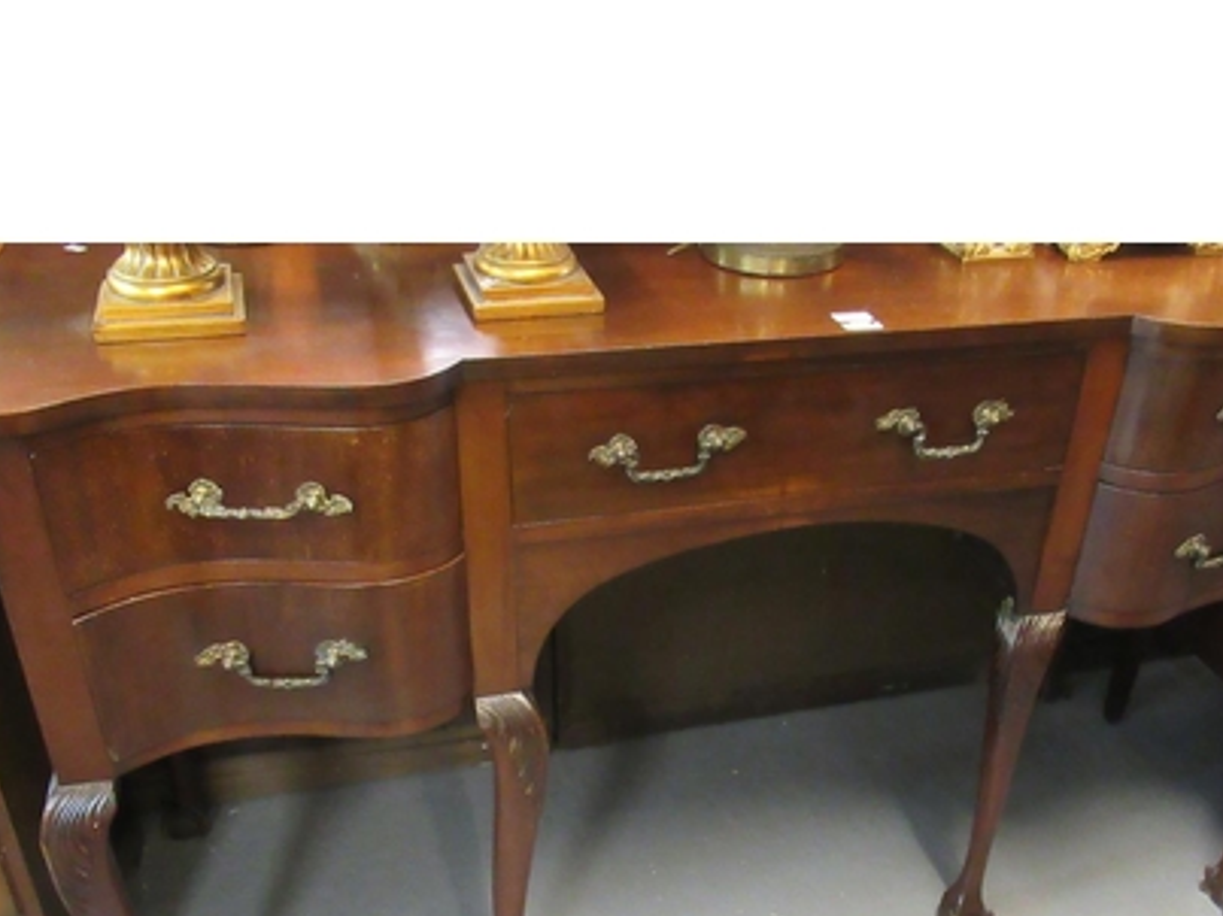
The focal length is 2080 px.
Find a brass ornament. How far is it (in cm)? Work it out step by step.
Pixel: (220, 511)
Edge pixels: (165, 501), (353, 505)
Apparent span = √((353 - 165)² + (505 - 501)²) = 188 px
Actual span ≈ 15.6 cm
Depth = focal length × actual span / apparent span = 2080 × 15.6 / 188 = 172.6 cm
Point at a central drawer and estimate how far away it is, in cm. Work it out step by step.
Pixel: (796, 435)
Edge pixels: (517, 459), (1075, 404)
Apparent span = √((1075 - 517)² + (459 - 404)²) = 561 px
Actual span ≈ 51.3 cm
Depth = focal length × actual span / apparent span = 2080 × 51.3 / 561 = 190.2 cm
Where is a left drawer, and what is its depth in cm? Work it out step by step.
Pixel: (247, 501)
Edge pixels: (44, 511), (456, 492)
Apparent span = √((456 - 44)² + (511 - 492)²) = 412 px
Actual span ≈ 34.5 cm
Depth = focal length × actual span / apparent span = 2080 × 34.5 / 412 = 174.2 cm
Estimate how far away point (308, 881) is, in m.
2.401
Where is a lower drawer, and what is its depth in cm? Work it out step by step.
Pixel: (277, 662)
Edge pixels: (92, 680), (468, 644)
Apparent span = √((468 - 92)² + (680 - 644)²) = 378 px
Actual span ≈ 33.4 cm
Depth = focal length × actual span / apparent span = 2080 × 33.4 / 378 = 183.8 cm
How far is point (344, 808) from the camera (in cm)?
251.9
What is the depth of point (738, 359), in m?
1.820
